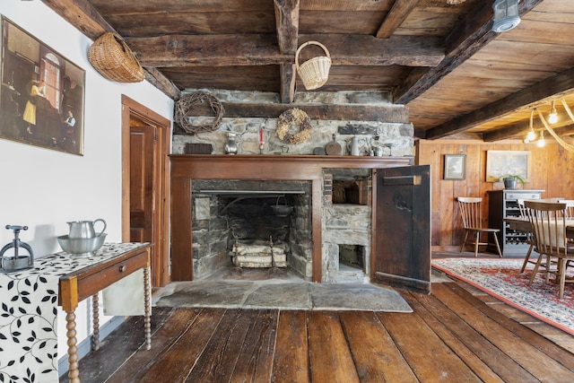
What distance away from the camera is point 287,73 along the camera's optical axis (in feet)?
8.10

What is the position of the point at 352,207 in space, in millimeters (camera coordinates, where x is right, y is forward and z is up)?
(768, 3205, -191)

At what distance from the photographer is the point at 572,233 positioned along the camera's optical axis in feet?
9.04

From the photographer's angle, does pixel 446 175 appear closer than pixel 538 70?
No

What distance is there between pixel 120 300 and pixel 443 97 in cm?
403

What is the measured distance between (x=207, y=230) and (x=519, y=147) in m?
5.80

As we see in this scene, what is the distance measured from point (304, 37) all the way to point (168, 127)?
6.03 feet

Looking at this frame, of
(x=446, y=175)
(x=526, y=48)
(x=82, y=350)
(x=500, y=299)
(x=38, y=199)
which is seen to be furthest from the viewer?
(x=446, y=175)

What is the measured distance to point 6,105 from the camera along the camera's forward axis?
4.33ft

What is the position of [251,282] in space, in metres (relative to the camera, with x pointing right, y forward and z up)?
(-0.41, 3.18, -1.06)

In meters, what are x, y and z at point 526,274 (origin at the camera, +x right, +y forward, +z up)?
(3.05, 3.46, -1.05)

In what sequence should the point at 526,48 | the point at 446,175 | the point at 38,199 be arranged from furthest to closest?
the point at 446,175 > the point at 526,48 > the point at 38,199

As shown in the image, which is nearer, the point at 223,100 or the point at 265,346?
the point at 265,346

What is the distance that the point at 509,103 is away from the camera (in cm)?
329

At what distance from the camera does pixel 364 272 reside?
3.23m

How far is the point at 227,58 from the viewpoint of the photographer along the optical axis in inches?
86.2

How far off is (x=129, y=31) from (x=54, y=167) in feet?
4.08

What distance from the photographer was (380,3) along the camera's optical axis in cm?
176

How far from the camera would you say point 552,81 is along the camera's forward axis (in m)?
2.77

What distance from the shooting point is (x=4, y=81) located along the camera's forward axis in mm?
1307

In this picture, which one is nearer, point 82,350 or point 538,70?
point 82,350

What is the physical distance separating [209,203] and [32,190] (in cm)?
196

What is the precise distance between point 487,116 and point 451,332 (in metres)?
2.98
